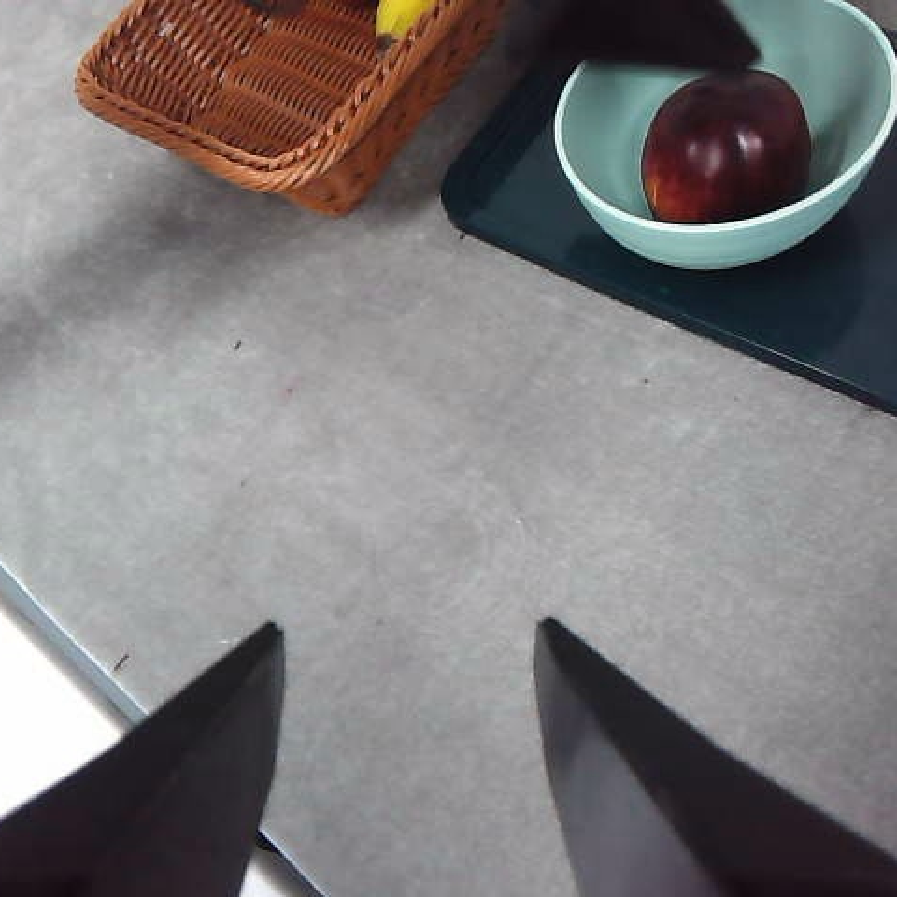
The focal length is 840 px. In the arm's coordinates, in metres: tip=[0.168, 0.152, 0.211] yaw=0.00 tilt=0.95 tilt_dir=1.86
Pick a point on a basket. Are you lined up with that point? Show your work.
Basket: pixel (288, 103)
Spot straight below the gripper: (612, 808)
Offset right in the image ≈ -0.131 m
Offset up in the image ≈ 0.362 m
Image right, in the arm's axes = (cos(yaw), sin(yaw)) = (cos(0.00), sin(0.00)) = (1.000, 0.000)
Image up, in the arm's axes = (-sin(yaw), cos(yaw)) = (0.000, 1.000)
Move = offset right · image right + offset up · image up = -0.131 · (1.000, 0.000) + 0.362 · (0.000, 1.000) = (-0.131, 0.362) m
New position = tip + move = (0.168, 0.152) + (-0.131, 0.362) = (0.037, 0.514) m
Length of the move = √((-0.131)² + 0.362²) = 0.385 m
Lined up (within 0.02 m)? 0.385 ≥ 0.02, so no
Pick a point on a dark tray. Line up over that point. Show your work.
Dark tray: pixel (869, 309)
Spot straight below the gripper: (612, 808)
Offset right in the image ≈ 0.116 m
Offset up in the image ≈ 0.169 m
Image right, in the arm's axes = (cos(yaw), sin(yaw)) = (cos(0.00), sin(0.00)) = (1.000, 0.000)
Image up, in the arm's axes = (-sin(yaw), cos(yaw)) = (0.000, 1.000)
Move = offset right · image right + offset up · image up = 0.116 · (1.000, 0.000) + 0.169 · (0.000, 1.000) = (0.116, 0.169) m
New position = tip + move = (0.168, 0.152) + (0.116, 0.169) = (0.284, 0.321) m
Length of the move = √(0.116² + 0.169²) = 0.205 m
Lined up already (within 0.02 m)? 0.205 ≥ 0.02, so no
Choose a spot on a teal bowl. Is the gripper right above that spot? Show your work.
Teal bowl: pixel (821, 45)
Spot straight below the gripper: (612, 808)
Offset right in the image ≈ 0.117 m
Offset up in the image ≈ 0.260 m
Image right, in the arm's axes = (cos(yaw), sin(yaw)) = (cos(0.00), sin(0.00)) = (1.000, 0.000)
Image up, in the arm's axes = (-sin(yaw), cos(yaw)) = (0.000, 1.000)
Move = offset right · image right + offset up · image up = 0.117 · (1.000, 0.000) + 0.260 · (0.000, 1.000) = (0.117, 0.260) m
New position = tip + move = (0.168, 0.152) + (0.117, 0.260) = (0.285, 0.412) m
Length of the move = √(0.117² + 0.260²) = 0.285 m
Lined up (within 0.02 m)? 0.285 ≥ 0.02, so no
